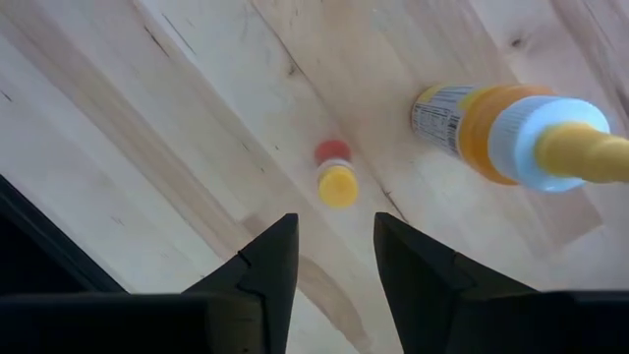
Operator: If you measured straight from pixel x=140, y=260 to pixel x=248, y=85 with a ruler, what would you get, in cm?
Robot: About 13.6 cm.
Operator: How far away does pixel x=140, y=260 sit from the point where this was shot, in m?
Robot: About 0.210 m.
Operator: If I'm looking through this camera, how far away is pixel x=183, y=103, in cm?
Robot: About 18.1 cm.
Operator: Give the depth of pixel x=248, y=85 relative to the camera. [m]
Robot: About 0.177 m.
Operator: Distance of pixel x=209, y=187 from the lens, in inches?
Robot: About 7.7 in.
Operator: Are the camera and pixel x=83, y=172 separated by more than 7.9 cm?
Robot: Yes.
